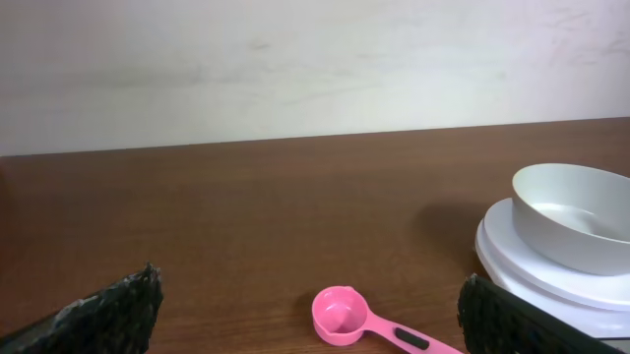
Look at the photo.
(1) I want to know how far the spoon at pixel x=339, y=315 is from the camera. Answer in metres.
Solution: 0.274 metres, roughly.
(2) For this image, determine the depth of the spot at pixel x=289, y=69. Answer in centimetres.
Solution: Its depth is about 56.5 centimetres.
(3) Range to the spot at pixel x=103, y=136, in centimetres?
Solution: 60.0 centimetres or so.
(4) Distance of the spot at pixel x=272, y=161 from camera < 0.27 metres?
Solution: nope
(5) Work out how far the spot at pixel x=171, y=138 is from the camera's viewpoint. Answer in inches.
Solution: I'd estimate 24.1 inches.
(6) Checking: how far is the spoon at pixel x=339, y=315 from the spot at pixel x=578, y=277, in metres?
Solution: Looks like 0.198 metres.
